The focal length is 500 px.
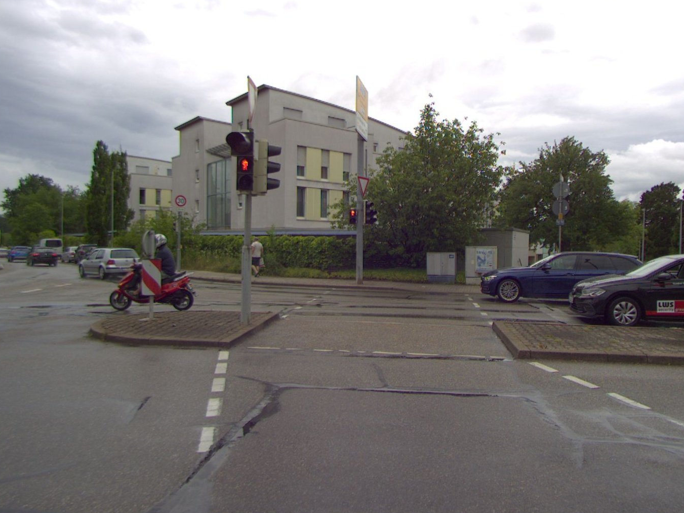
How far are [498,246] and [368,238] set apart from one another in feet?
19.3

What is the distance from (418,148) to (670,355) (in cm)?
1432

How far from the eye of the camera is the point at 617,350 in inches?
252

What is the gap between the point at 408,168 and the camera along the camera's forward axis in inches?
750

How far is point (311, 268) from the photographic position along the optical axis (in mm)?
21827

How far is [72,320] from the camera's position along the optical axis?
8.05 m

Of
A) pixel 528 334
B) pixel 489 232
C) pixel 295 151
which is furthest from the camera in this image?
pixel 295 151

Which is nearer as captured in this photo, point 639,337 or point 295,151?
point 639,337

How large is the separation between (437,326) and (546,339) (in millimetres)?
1870

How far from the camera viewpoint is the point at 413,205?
19885mm

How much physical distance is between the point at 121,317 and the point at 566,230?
36.8 meters

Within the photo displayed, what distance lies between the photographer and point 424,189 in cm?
1916

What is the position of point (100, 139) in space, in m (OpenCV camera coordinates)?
(-28.59, -13.42, 60.86)

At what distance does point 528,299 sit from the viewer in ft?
43.1

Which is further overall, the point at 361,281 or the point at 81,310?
the point at 361,281

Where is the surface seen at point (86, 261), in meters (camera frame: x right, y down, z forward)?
(-11.90, 0.21, 24.01)

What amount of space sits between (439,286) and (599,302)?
9643 mm

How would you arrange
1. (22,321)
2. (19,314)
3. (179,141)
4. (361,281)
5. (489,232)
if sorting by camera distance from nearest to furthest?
(22,321) < (19,314) < (361,281) < (489,232) < (179,141)

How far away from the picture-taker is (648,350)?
6368mm

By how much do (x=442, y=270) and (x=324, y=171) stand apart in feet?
64.6

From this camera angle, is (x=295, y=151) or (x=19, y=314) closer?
(x=19, y=314)

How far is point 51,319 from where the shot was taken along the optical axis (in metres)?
8.08

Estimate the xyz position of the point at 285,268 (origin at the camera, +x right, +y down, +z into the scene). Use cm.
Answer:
(-251, 50, 2268)
